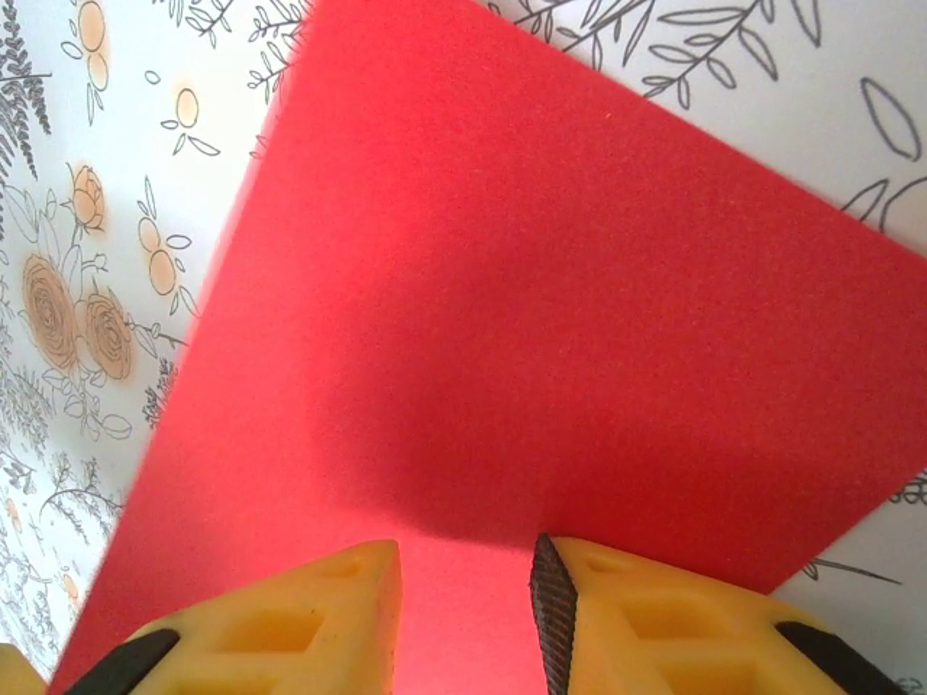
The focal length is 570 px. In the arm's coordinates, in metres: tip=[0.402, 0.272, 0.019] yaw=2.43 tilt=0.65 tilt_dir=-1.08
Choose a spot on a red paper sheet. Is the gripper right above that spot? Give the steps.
Red paper sheet: at (513, 310)
Where the gripper would land: (485, 553)
Gap right in the picture: about 0.007 m
Gap up in the picture: about 0.042 m
Picture right, in the arm's axes = (cos(yaw), sin(yaw)) = (cos(2.43), sin(2.43)) = (-0.757, 0.653)
Picture up, in the arm's axes = (-sin(yaw), cos(yaw)) = (-0.653, -0.757)
Move = gap right * picture right + gap up * picture up = 0.007 * (-0.757, 0.653) + 0.042 * (-0.653, -0.757) = (-0.033, -0.027) m
Goal = tip + move = (0.402, 0.272) + (-0.033, -0.027) = (0.369, 0.245) m
Distance to move = sqrt((-0.033)^2 + (-0.027)^2) = 0.043 m
Lined up (within 0.02 m)? 0.043 >= 0.02, so no
